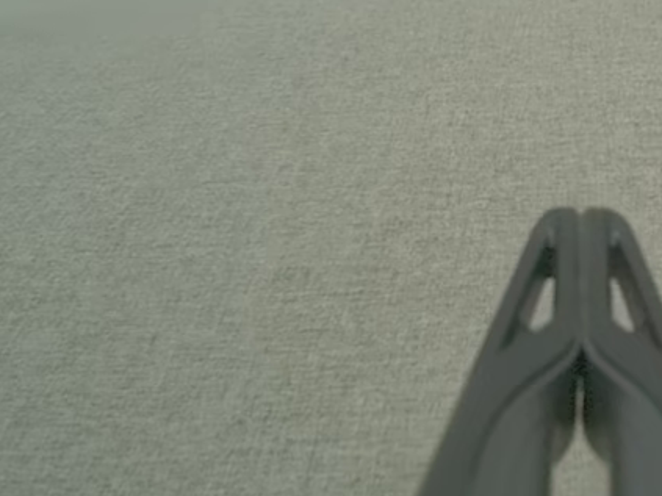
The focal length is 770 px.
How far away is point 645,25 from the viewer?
297 millimetres

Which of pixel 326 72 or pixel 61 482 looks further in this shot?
pixel 326 72

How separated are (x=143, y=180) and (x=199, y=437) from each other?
126mm

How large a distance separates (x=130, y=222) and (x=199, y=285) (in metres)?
0.049

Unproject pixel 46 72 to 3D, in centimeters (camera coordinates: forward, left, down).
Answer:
(42.4, 13.2, -8.6)

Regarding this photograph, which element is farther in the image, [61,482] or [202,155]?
[202,155]

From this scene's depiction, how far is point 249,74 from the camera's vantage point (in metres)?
0.358

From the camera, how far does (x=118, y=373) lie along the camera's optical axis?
0.811 ft

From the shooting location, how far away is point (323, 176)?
0.926 ft

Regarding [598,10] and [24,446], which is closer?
[24,446]

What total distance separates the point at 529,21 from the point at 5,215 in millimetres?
217

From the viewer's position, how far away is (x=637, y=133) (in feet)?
0.804

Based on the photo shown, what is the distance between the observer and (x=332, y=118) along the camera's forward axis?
309mm

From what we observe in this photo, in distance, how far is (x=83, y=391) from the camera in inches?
9.69

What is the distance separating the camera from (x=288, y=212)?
0.898 feet

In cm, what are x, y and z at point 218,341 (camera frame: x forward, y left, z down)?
(24.2, 3.0, 2.6)

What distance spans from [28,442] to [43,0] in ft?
2.415

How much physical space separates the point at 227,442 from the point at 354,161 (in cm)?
10.8

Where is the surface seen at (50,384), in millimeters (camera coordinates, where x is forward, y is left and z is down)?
(254, 75, 38)

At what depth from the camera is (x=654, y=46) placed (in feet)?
0.927

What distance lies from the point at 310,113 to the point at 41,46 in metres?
0.209
